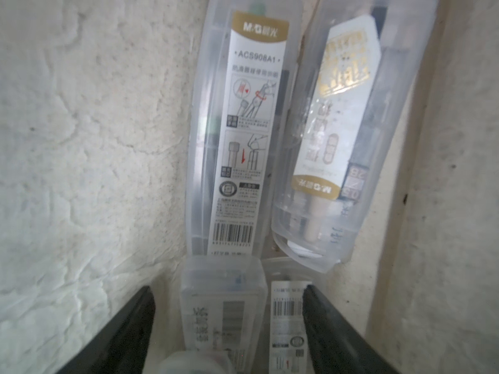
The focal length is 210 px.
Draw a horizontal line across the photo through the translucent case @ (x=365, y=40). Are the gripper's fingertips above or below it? below
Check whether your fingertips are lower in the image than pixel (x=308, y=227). yes
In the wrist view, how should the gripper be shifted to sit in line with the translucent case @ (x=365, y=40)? right by 2.1 in; up by 3.8 in
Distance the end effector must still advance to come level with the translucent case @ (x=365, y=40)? about 1.4 in
